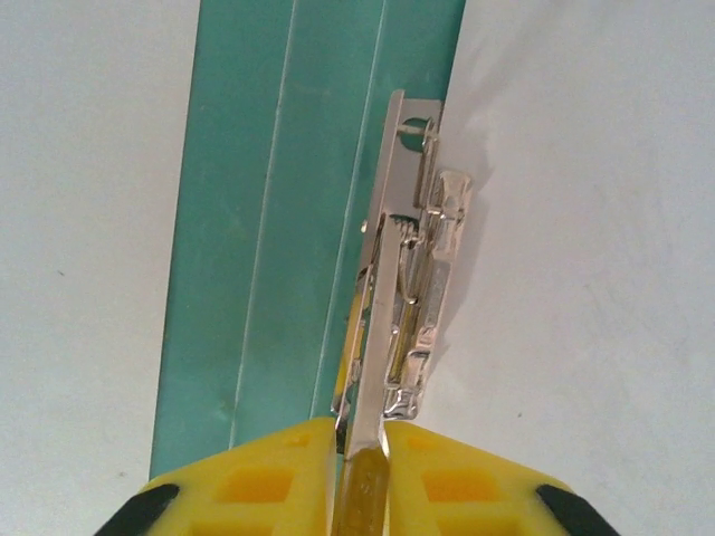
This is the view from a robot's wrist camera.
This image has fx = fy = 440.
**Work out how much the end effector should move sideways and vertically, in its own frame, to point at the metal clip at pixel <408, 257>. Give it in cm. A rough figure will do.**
1 right; 3 up

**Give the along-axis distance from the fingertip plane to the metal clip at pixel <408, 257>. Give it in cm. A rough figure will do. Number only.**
3

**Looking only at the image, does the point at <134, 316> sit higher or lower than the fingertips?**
higher

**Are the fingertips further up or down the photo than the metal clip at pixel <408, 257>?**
down

